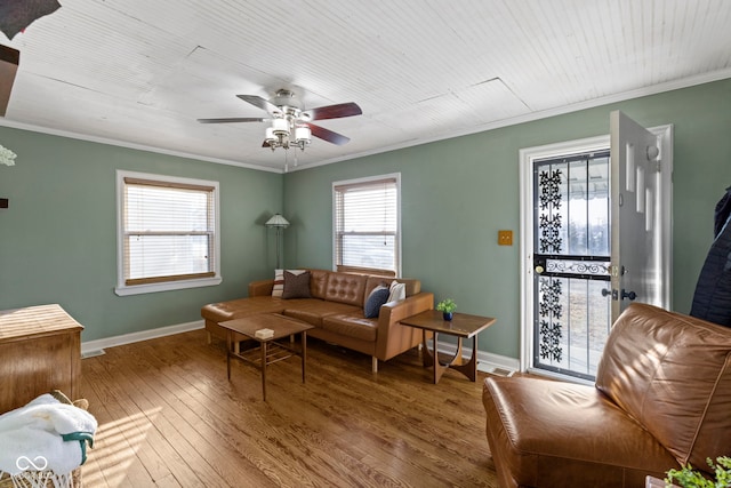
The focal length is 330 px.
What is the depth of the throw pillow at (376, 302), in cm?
363.3
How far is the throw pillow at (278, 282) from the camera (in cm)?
478.9
